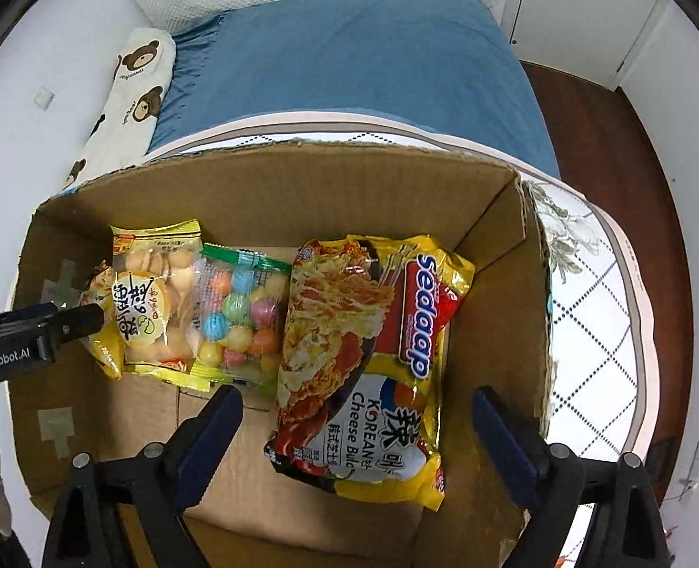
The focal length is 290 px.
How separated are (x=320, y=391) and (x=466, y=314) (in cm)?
9.2

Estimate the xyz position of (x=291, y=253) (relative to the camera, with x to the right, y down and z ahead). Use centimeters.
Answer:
(-3.7, -2.0, 18.9)

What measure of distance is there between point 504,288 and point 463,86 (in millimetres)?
722

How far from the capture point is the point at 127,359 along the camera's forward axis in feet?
0.571

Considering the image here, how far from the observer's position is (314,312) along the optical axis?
0.524 feet

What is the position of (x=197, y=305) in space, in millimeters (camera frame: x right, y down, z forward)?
(-105, 13, 183)

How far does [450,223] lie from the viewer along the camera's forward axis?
0.147 meters

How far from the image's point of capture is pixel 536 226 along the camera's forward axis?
91 mm

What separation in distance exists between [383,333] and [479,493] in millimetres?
99

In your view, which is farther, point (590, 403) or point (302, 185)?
point (590, 403)

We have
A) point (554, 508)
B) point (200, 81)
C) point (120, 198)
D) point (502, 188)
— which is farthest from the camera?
point (200, 81)

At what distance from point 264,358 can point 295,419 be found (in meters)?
0.044

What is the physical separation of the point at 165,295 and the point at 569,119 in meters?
1.616

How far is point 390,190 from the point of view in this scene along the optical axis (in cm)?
12.7

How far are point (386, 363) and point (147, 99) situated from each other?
3.882 feet

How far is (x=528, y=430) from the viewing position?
0.072 metres

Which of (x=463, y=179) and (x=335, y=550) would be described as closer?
(x=463, y=179)

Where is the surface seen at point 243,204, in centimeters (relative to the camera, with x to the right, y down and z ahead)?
(-5.6, -4.3, 14.6)

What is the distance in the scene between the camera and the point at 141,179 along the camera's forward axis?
121 millimetres

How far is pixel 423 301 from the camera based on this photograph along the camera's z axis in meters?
0.153

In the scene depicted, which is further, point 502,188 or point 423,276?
point 423,276

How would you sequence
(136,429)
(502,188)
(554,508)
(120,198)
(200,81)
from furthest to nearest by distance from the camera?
(200,81) > (136,429) > (120,198) > (502,188) > (554,508)

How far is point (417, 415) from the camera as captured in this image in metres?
0.140
